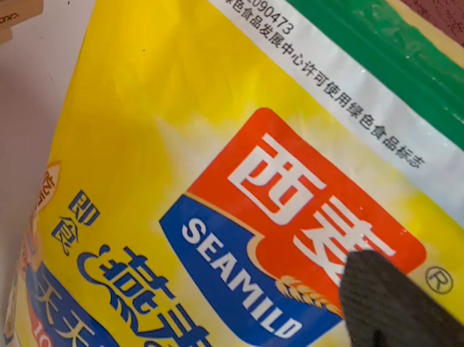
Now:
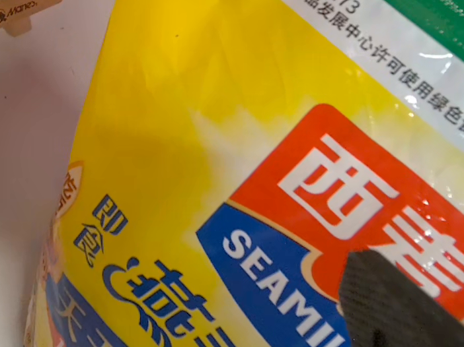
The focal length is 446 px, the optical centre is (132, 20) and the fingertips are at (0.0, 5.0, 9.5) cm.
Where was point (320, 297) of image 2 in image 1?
[263, 274]
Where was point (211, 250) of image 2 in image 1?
[171, 236]
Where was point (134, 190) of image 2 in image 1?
[105, 185]
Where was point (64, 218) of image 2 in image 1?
[43, 212]
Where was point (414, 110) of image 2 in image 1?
[336, 116]
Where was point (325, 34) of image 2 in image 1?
[265, 50]
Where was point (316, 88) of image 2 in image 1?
[258, 95]
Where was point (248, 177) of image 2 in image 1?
[202, 172]
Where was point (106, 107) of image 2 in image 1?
[81, 112]
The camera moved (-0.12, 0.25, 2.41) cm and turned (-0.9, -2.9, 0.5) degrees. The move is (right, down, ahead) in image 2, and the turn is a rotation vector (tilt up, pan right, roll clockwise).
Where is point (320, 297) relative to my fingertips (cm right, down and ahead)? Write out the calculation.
Match in image 1: (263, 274)
Lens distortion: small
Without the rotation = (263, 274) rotated by (0.9, 2.9, -0.5) degrees = (289, 268)
Parallax in x = 289 - 320 = -31 px
Pixels from centre = 289 - 132 = 157 px
Depth = (focal length · move right - pixels from centre · move ahead) / parallax = (446 · (-0.12) - 157 · 2.41) / (-31) = (-53.52 - 378.37) / (-31) = -431.89 / (-31) = 13.9 cm
Right of the camera ≈ 5.9 cm
Down from the camera ≈ 8.1 cm
Offset = (right, down, depth) - fingertips = (5.9, 8.1, 13.9) - (0.0, 5.0, 9.5) = (5.9, 3.1, 4.4) cm
If I closed now, would that point be between the fingertips? no
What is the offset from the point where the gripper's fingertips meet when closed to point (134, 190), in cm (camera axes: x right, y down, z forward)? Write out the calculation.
Match in image 1: (105, 185)
Lens distortion: small, but non-square pixels can throw off triangulation
Depth ≈ 15.9 cm
Right of the camera ≈ 0.1 cm
Down from the camera ≈ 5.7 cm
Offset = (right, down, depth) - fingertips = (0.1, 5.7, 15.9) - (0.0, 5.0, 9.5) = (0.1, 0.7, 6.4) cm
If I closed now, would that point be between the fingertips? no
